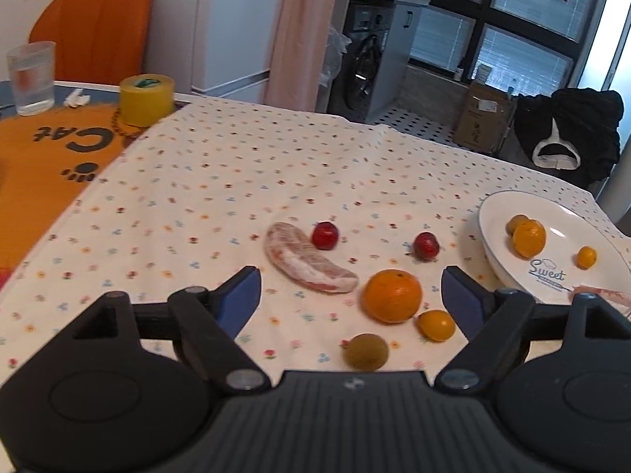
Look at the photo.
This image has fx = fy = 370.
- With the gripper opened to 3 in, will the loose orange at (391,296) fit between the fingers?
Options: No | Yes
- Yes
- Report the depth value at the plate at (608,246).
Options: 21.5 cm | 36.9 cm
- 36.9 cm
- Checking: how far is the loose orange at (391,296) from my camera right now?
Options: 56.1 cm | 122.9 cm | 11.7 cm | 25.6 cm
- 25.6 cm
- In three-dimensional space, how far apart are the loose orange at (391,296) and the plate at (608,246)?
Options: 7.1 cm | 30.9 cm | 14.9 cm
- 30.9 cm
